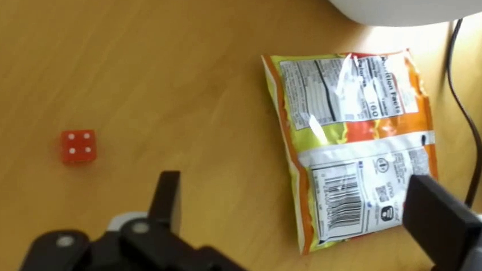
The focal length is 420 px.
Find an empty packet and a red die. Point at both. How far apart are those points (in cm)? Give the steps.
Empty packet: pixel (341, 147), depth: about 25.5 cm
Red die: pixel (78, 146), depth: about 20.4 cm
Offset in the image plane: about 14.4 cm
Depth offset = 25.5 - 20.4 = 5.1 cm
Straight-line distance = sqrt(offset in the image plane^2 + depth offset^2) = sqrt(14.4^2 + 5.1^2) = 15.3 cm
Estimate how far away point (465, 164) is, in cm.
32.1
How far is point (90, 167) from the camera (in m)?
0.218
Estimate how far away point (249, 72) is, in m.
0.262
